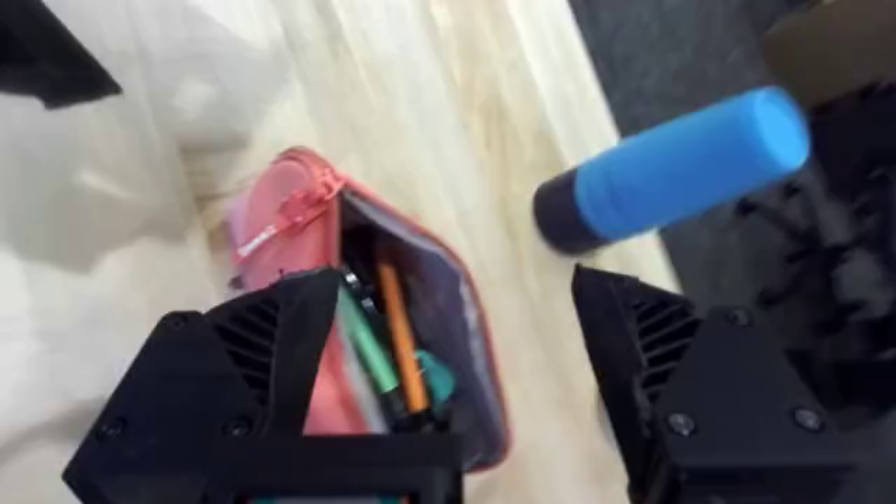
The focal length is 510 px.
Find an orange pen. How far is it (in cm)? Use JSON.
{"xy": [399, 336], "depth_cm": 31.7}
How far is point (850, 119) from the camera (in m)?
2.438
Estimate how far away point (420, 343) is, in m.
0.335
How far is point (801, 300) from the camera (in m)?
2.119
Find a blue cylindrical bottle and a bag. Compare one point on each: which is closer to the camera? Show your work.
Blue cylindrical bottle: at (672, 168), depth ≈ 33.9 cm
Bag: at (287, 238), depth ≈ 26.4 cm
Comparison: 26.4 < 33.9
Closer: bag
